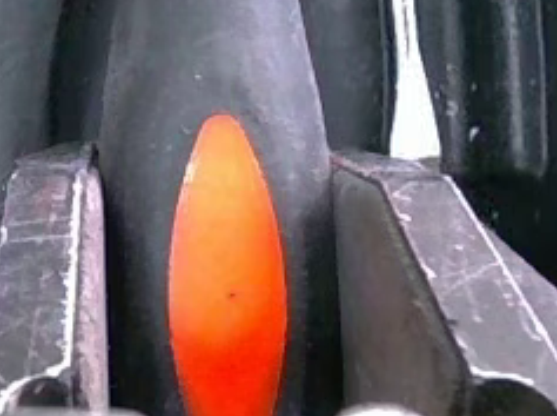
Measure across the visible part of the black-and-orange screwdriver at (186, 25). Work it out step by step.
Physical size ≈ 1.8 cm
Edge pixels: (116, 30), (301, 19)
Apparent size = sqrt((301 - 116)^2 + (30 - 19)^2) = 185 px
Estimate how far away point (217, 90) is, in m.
0.086
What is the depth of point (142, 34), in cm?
9.0
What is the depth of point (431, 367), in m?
0.063
